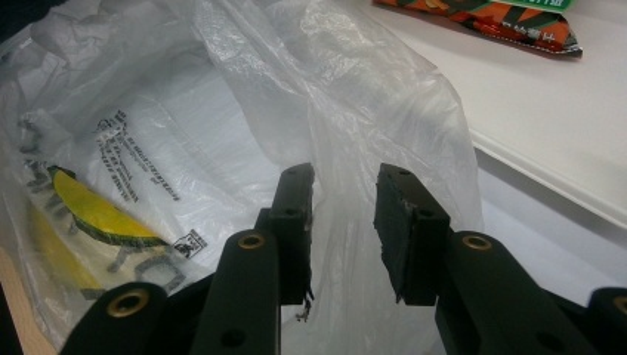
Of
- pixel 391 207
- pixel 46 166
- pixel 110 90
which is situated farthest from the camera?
pixel 110 90

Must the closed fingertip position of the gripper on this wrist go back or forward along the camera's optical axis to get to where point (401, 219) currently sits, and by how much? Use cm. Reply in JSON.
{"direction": "back", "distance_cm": 3.2}

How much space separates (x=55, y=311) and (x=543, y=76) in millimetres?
310

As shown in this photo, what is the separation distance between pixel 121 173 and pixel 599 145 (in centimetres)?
28.4

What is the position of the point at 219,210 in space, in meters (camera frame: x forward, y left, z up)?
(0.188, 0.055, -0.020)

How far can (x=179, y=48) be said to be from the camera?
25.4 centimetres

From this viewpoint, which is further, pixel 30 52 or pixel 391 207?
pixel 30 52

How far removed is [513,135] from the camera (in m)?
0.187

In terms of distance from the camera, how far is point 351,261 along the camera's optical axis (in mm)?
153

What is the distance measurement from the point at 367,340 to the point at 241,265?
102 millimetres

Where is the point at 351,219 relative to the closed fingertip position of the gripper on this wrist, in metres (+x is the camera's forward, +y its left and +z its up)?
(0.052, -0.011, -0.015)

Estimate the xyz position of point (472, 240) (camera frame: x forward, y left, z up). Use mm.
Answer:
(72, -36, -14)

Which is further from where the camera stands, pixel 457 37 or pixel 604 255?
pixel 457 37

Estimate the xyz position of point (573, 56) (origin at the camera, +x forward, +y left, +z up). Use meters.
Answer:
(0.218, -0.178, 0.082)

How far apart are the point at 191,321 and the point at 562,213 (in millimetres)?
172

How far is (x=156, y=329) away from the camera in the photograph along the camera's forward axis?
0.052 metres

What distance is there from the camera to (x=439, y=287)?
7.3 cm

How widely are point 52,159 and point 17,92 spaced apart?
54mm

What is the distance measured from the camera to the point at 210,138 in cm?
22.1

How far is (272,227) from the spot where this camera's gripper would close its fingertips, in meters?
0.041

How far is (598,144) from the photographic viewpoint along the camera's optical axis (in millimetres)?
175

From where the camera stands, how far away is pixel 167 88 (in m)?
0.250

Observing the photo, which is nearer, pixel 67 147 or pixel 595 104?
pixel 595 104

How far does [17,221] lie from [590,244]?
29.2cm

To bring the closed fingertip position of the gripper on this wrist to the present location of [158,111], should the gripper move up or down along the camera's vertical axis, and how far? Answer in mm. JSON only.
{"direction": "up", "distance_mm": 55}

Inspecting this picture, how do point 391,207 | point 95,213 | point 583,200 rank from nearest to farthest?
point 391,207 < point 583,200 < point 95,213

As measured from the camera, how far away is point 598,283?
0.136 meters
